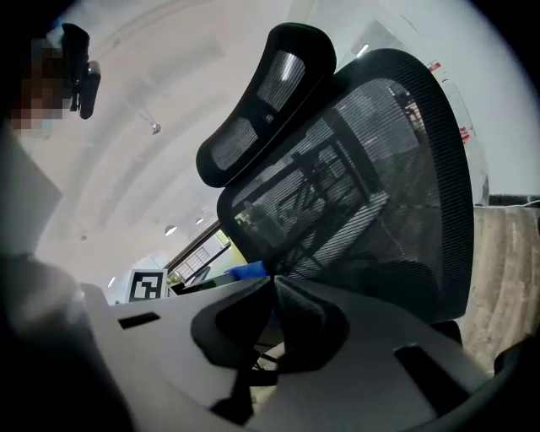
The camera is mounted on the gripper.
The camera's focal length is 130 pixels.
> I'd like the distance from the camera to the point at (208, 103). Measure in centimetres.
235.1 cm.
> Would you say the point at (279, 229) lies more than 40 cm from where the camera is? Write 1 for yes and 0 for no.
0
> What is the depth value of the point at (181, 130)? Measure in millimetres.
Depth: 2498 mm.
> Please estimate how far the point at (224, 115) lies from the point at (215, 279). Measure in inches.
Roughly 171.8 in in a straight line.
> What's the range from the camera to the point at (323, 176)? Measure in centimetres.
It's 19.4 cm away.
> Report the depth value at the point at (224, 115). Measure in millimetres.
Roughly 3034 mm from the viewpoint.
